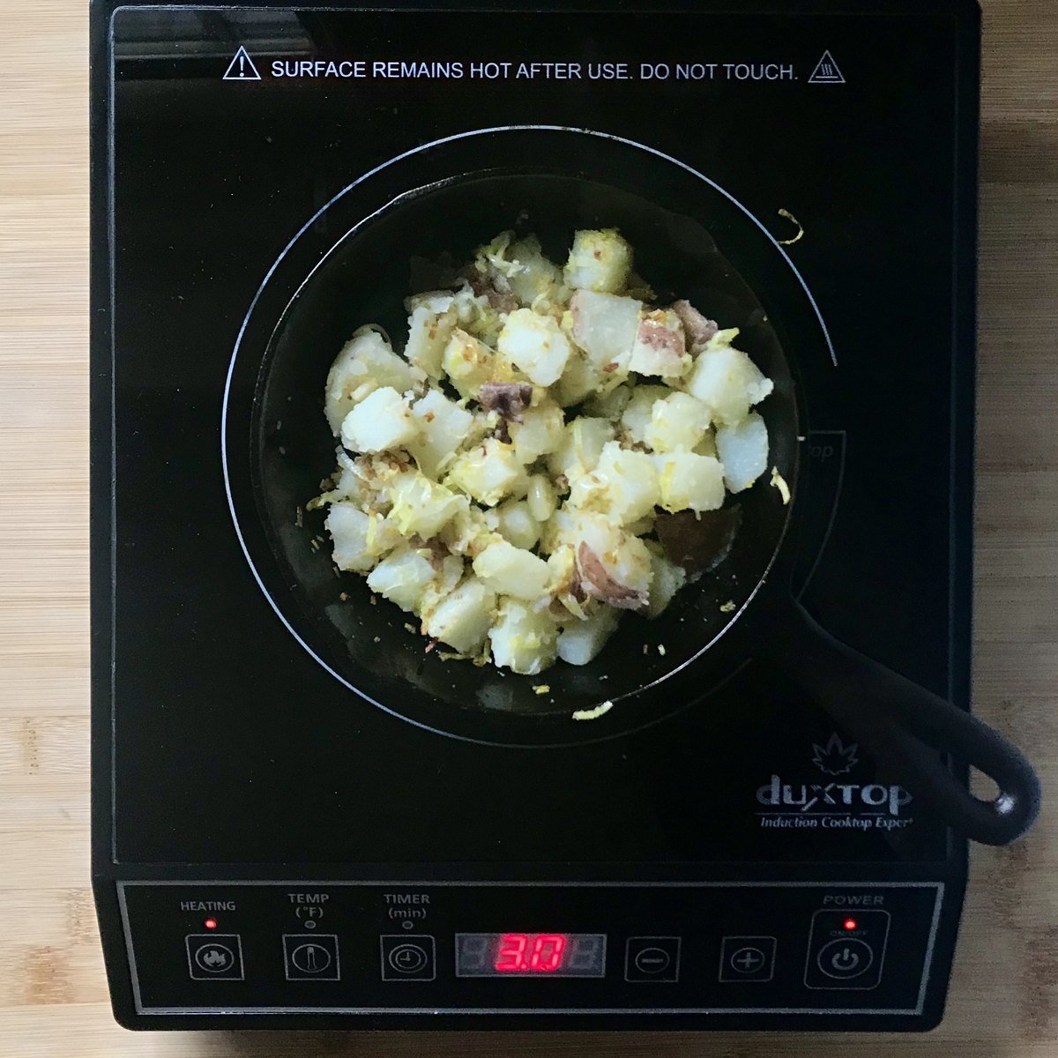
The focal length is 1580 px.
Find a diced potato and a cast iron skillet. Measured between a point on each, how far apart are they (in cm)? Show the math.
Diced potato: at (363, 375), depth ~ 51.1 cm
Cast iron skillet: at (695, 613), depth ~ 51.4 cm
Offset across the image ~ 13.2 cm
Depth offset = 51.4 - 51.1 = 0.3 cm
Total distance = sqrt(offset across the image**2 + depth offset**2) = sqrt(13.2**2 + 0.3**2) = 13.2 cm
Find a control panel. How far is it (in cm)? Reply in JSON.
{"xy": [531, 945], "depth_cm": 51.5}
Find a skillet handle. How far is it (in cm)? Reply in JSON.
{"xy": [913, 733], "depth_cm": 45.2}
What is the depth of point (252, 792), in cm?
50.9
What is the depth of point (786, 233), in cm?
50.8
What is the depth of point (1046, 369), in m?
0.553
